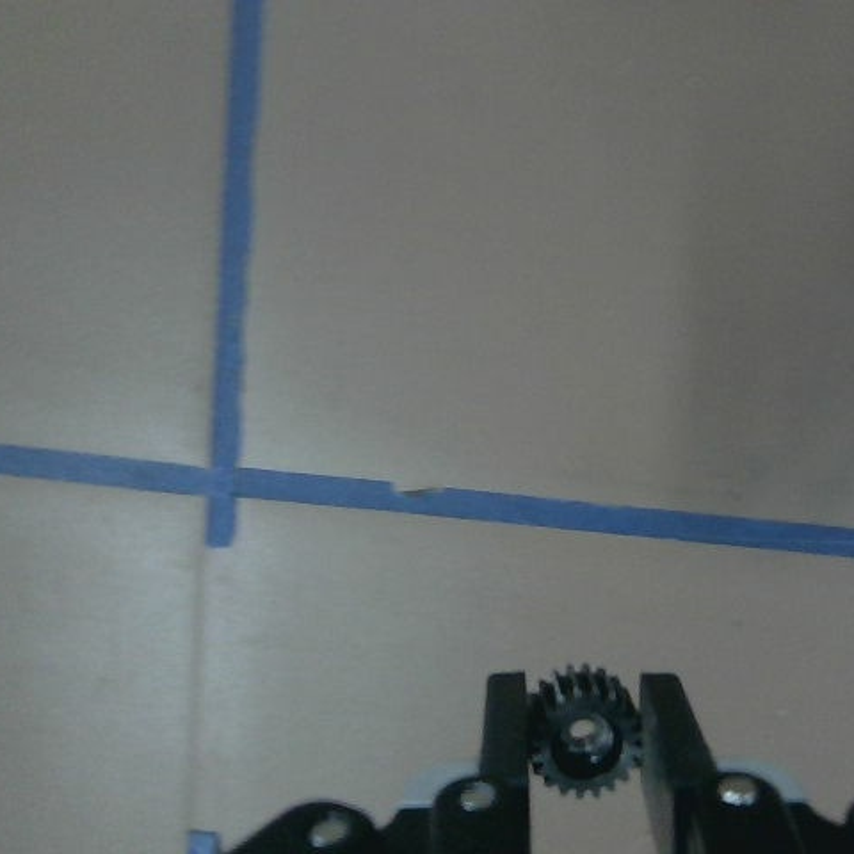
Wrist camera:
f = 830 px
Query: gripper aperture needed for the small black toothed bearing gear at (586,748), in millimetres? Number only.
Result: 18
